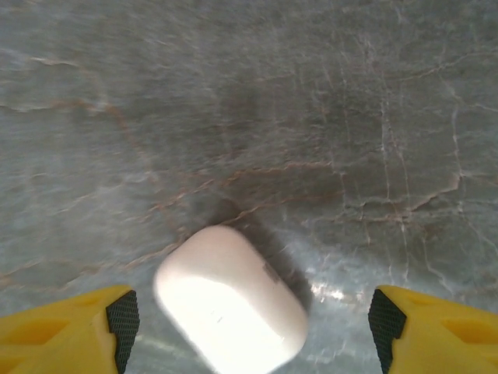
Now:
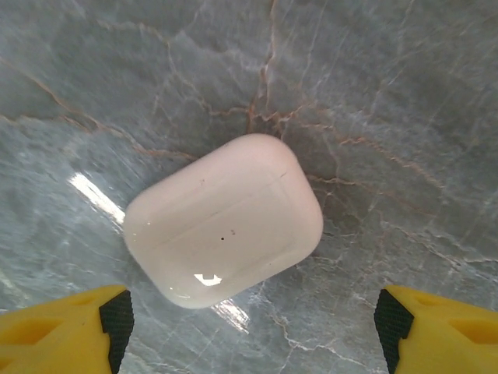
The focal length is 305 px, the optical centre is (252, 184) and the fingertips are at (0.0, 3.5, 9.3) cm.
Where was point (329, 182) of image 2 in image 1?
[239, 218]
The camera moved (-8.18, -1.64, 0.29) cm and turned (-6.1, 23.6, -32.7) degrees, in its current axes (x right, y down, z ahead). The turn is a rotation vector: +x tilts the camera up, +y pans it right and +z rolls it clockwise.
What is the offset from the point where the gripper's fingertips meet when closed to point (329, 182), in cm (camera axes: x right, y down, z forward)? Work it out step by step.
Same point in image 1: (239, 218)
Lens distortion: small
Without the rotation = (239, 218) rotated by (6.1, -23.6, 32.7) degrees = (101, 137)
Disparity in x = 101 - 329 = -228 px
Pixels from centre = 101 - 252 = -151 px
Depth = (focal length * move right - pixels from centre * move ahead) / disparity = (305 * (-8.18) - (-151) * 0.29) / (-228) = (-2494.9 - (-43.79)) / (-228) = -2451.11 / (-228) = 10.8 cm
Right of the camera = (x - centre x) * depth / focal length = (329 - 252) * 10.8 / 305 = 2.7 cm
Down from the camera = (y - centre y) * depth / focal length = (182 - 184) * 10.8 / 305 = -0.1 cm
From the fingertips = (right, down, depth) - fingertips = (2.7, -0.1, 10.8) - (0.0, 3.5, 9.3) = (2.7, -3.6, 1.5) cm
If I closed now, would that point be between the fingertips? no
